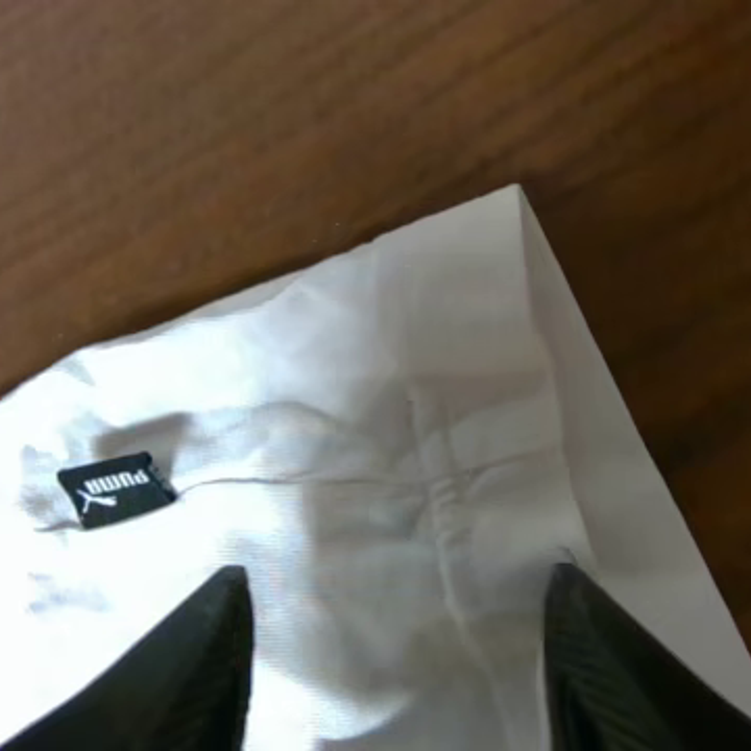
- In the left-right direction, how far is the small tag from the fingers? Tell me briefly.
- Estimate: 47 mm left.
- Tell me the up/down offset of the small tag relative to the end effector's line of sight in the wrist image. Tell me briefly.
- Should be 6 mm up.
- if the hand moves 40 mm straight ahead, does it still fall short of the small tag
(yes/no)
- No
